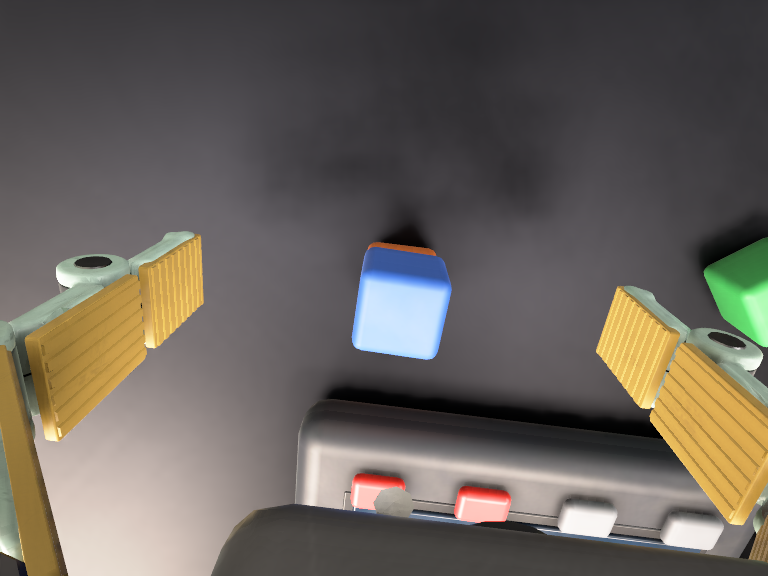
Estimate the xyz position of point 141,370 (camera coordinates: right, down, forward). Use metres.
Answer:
(-0.164, 0.056, 0.318)

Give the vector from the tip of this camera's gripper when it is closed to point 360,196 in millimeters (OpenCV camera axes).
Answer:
(-22, -54, 60)

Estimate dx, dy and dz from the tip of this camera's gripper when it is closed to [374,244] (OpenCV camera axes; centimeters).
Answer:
(-1.4, -2.7, 6.2)

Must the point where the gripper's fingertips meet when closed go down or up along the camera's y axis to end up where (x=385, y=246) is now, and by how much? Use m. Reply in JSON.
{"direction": "up", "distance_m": 0.026}

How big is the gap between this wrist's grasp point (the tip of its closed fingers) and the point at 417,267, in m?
0.014

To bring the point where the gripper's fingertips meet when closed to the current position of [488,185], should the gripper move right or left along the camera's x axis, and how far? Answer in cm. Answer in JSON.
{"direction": "right", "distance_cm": 4.9}

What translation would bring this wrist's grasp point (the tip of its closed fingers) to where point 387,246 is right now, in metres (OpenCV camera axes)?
(-0.007, -0.026, 0.060)

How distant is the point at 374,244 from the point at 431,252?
33 mm

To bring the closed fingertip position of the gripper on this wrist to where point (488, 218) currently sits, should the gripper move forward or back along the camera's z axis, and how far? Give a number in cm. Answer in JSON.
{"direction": "forward", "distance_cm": 6.1}

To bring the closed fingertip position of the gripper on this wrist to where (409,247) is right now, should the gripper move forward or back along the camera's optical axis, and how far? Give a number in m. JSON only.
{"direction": "forward", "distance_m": 0.063}

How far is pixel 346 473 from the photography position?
0.287m

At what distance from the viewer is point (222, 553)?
0.075 feet

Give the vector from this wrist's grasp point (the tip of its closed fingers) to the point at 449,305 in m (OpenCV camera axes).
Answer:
(0.031, 0.008, 0.084)

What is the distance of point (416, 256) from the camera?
0.739ft

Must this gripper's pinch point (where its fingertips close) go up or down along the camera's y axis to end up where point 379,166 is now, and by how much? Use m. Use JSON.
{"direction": "up", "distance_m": 0.069}

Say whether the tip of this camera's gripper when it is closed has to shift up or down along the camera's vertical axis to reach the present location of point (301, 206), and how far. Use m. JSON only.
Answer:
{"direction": "up", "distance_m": 0.049}

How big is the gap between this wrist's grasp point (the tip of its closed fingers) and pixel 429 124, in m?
0.100

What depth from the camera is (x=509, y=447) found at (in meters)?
0.286

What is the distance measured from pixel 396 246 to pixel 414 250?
0.011 m
